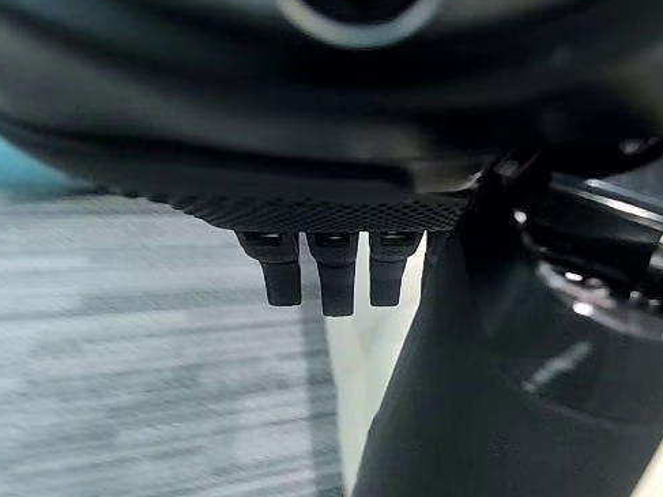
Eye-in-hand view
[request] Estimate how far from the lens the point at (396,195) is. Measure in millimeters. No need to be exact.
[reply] 68 mm
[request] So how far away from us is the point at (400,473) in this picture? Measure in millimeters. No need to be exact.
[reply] 73 mm
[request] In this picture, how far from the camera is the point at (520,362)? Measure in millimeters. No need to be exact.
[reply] 53 mm
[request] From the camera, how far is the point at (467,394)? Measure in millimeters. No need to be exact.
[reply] 60 mm
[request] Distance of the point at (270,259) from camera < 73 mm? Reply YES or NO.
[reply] NO
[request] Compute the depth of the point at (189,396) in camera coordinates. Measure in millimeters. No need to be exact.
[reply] 676 mm
